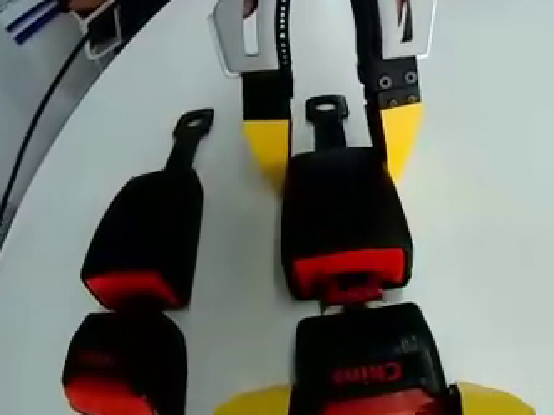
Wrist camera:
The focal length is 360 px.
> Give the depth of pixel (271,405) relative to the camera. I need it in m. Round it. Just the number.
0.09
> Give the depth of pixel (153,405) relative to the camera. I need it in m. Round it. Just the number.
0.11
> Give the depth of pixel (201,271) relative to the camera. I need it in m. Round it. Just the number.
0.17
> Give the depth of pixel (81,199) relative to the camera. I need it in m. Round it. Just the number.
0.23
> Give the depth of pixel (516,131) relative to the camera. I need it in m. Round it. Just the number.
0.20
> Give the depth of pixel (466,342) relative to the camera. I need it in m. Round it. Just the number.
0.12
